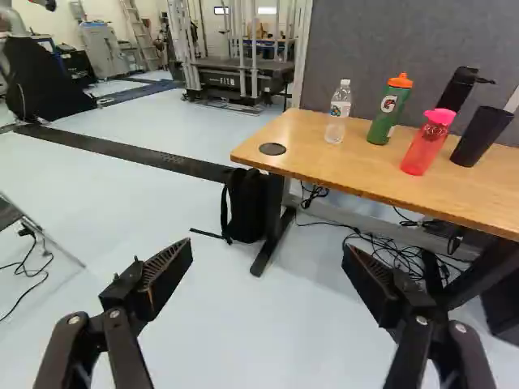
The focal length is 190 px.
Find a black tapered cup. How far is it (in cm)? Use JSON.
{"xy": [481, 136], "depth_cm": 52.7}
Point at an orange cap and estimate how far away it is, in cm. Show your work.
Pixel: (400, 82)
Edges: (388, 80), (409, 80)
Span in the image = 409 - 388 = 21 px
True span ≈ 6.2 cm
Depth = focal length * true span / span in the image = 190 * 6.2 / 21 = 56.1 cm
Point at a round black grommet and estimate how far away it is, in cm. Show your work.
Pixel: (272, 149)
Edges: (259, 149), (285, 149)
Span in the image = 285 - 259 = 26 px
True span ≈ 8.9 cm
Depth = focal length * true span / span in the image = 190 * 8.9 / 26 = 65.0 cm
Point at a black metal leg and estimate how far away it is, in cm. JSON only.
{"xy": [274, 237], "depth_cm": 111.3}
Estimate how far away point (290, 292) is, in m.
0.938
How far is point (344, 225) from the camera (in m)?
1.275
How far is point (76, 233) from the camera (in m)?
1.167
